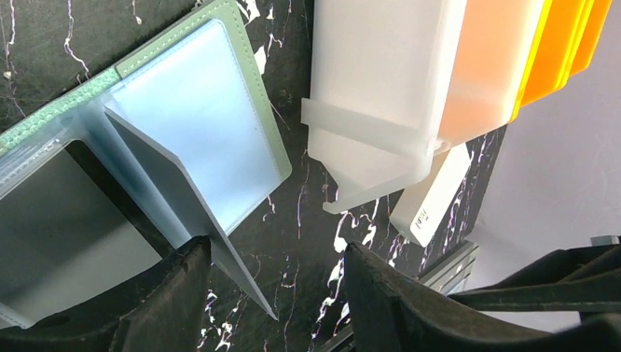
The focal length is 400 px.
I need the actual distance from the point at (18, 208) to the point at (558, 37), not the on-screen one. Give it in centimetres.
38.1 centimetres
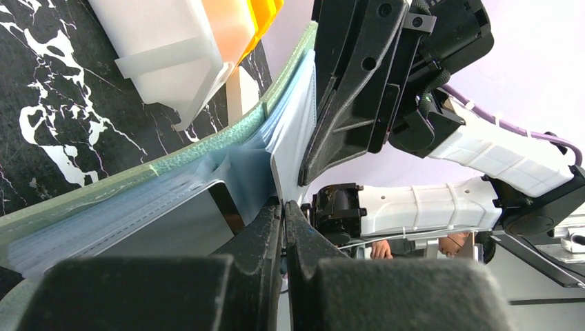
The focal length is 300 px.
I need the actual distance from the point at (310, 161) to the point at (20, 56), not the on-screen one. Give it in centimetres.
16.2 centimetres
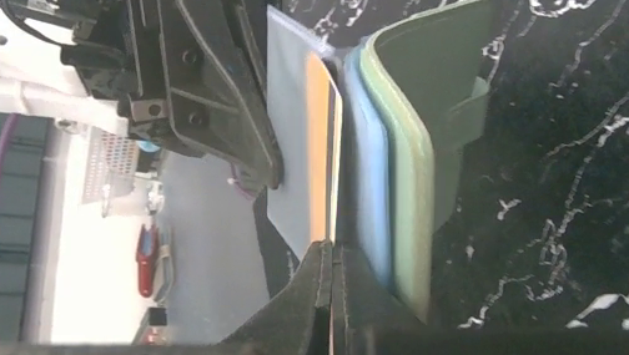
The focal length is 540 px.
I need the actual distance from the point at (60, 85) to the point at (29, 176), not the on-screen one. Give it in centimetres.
250.5 centimetres
